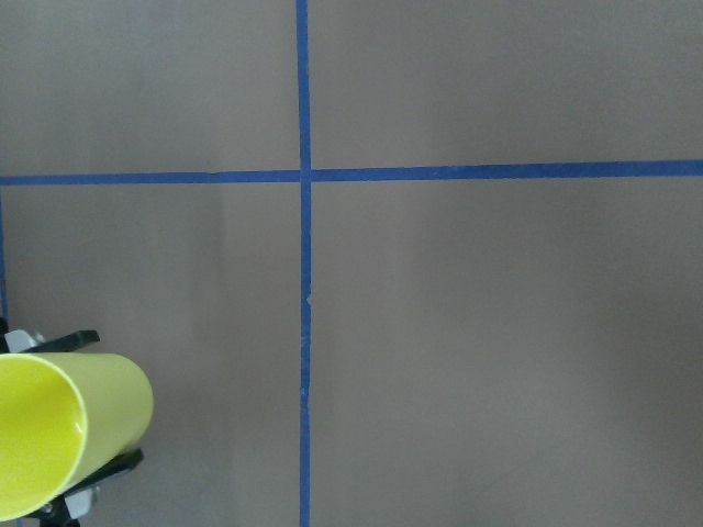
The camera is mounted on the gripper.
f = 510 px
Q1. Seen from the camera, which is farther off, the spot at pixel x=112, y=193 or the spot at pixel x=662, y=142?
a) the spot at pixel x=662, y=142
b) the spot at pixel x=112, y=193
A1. b

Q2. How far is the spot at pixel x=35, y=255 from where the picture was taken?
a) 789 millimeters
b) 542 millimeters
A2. b

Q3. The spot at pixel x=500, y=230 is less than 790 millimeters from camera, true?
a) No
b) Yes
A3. b

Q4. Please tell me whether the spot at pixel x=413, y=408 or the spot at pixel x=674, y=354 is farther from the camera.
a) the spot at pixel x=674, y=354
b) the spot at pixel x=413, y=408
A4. b

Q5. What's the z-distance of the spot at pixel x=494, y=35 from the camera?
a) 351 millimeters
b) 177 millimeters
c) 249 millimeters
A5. a

